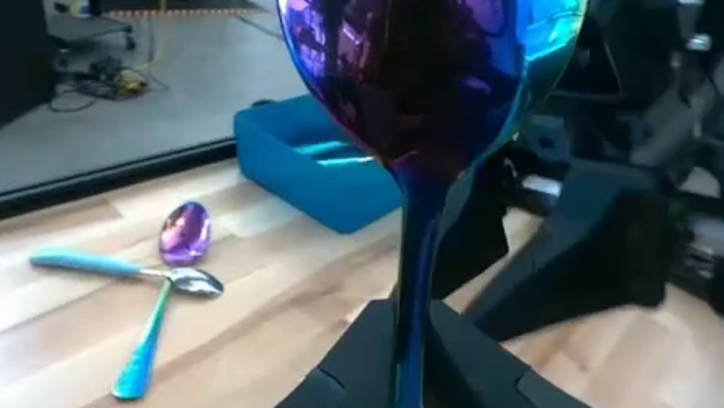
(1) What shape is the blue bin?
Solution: Rectangular, with an open top
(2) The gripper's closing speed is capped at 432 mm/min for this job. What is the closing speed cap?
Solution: The closing speed is capped at 432 mm/min.
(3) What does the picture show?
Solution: A gripper holds a shiny iridescent spoon above a light wooden surface, with two more spoons and a blue bin behind it.
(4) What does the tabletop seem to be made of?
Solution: It seems to be made of wood.
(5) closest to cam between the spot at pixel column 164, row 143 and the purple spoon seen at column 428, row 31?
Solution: the purple spoon seen at column 428, row 31
